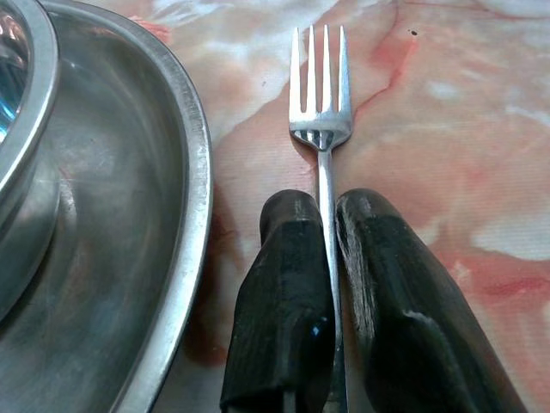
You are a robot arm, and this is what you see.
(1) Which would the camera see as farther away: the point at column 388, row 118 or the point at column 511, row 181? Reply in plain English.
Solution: Of the pair the point at column 388, row 118 and the point at column 511, row 181, the one farther out is the point at column 388, row 118.
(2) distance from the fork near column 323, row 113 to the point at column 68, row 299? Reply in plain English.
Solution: The distance from the fork near column 323, row 113 to the point at column 68, row 299 is 9.6 centimeters.
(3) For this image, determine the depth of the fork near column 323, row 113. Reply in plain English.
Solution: From the lens, the fork near column 323, row 113 is about 11.5 centimeters away.
